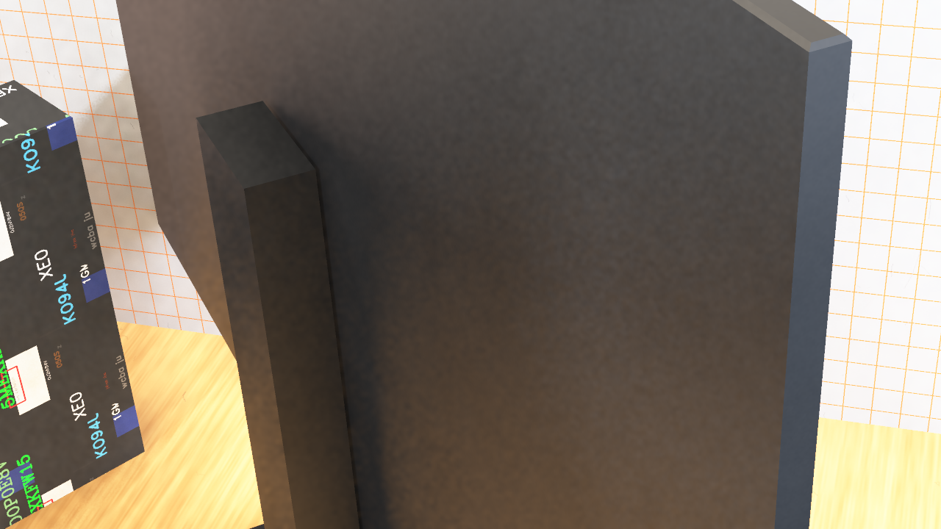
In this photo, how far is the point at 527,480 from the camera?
0.430 m

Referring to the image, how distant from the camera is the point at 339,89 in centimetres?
49.1

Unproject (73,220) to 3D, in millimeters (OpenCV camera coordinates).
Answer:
(-188, -21, 765)

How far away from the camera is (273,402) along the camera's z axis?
0.587 m

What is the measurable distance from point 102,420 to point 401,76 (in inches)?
17.62

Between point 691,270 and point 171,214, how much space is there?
1.889ft

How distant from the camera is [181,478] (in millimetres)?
837

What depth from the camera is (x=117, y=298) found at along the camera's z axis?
0.946 m

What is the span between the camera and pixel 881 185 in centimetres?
76.5

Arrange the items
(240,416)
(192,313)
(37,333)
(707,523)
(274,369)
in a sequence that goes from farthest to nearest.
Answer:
1. (192,313)
2. (240,416)
3. (37,333)
4. (274,369)
5. (707,523)

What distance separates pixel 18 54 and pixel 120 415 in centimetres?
20.2

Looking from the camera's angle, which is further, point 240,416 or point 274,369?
point 240,416

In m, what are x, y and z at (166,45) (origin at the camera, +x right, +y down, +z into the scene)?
(-0.137, -0.099, 0.729)

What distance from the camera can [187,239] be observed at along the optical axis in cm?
82.3

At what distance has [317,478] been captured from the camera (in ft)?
1.994

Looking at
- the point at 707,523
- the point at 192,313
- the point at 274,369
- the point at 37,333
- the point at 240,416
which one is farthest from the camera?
the point at 192,313

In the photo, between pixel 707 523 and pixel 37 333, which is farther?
pixel 37 333

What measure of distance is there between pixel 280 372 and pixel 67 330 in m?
0.250

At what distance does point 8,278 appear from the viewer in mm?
753

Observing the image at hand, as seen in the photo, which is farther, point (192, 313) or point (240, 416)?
point (192, 313)

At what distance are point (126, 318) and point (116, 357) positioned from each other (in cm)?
13.9

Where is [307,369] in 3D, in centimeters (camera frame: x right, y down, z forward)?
(-5.8, 3.8, 58.0)

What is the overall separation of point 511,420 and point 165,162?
0.433m
